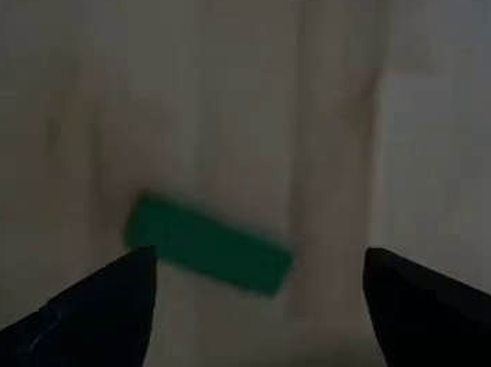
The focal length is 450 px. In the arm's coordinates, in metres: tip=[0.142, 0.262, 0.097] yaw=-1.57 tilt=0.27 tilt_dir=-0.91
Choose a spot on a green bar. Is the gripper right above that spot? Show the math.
Green bar: at (210, 247)
Going straight down, the gripper lands at: (195, 181)
Gap right in the picture ~ 0.005 m
Gap up in the picture ~ -0.029 m
Picture right, in the arm's axes = (cos(yaw), sin(yaw)) = (cos(-1.57), sin(-1.57)) = (0.001, -1.000)
Picture up, in the arm's axes = (-sin(yaw), cos(yaw)) = (1.000, 0.001)
Move = gap right * picture right + gap up * picture up = 0.005 * (0.001, -1.000) + (-0.029) * (1.000, 0.001) = (-0.029, -0.005) m
Target = tip + move = (0.142, 0.262) + (-0.029, -0.005) = (0.113, 0.257) m
Length of the move = sqrt((-0.029)**2 + (-0.005)**2) = 0.029 m
Lined up (within 0.02 m)? 0.029 >= 0.02, so no
